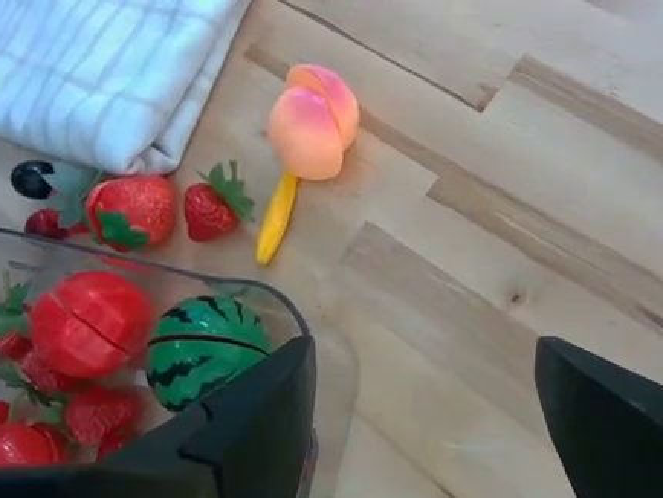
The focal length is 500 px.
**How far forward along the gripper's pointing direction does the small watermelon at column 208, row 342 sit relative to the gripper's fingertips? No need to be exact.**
4 in forward.

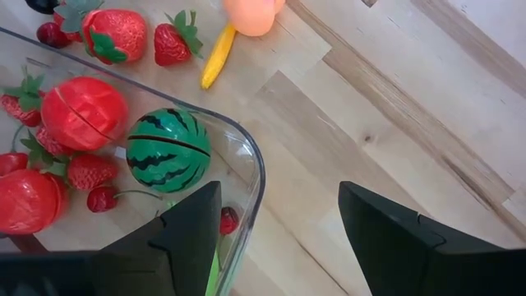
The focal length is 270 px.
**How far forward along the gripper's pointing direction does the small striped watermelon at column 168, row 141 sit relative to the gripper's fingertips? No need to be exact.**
3 in forward.

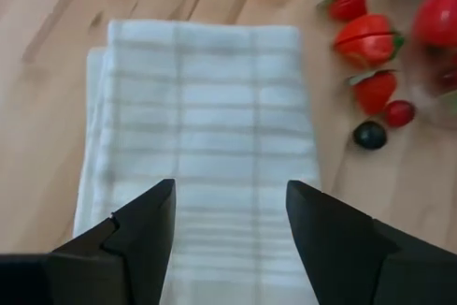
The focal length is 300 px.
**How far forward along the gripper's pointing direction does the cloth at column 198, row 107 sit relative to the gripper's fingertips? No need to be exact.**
5 in forward.

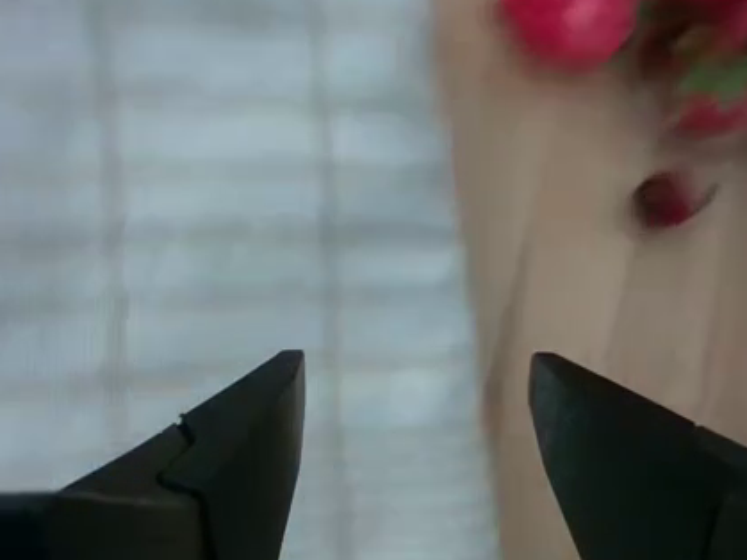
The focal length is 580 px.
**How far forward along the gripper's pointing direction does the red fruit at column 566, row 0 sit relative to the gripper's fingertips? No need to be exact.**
5 in forward.

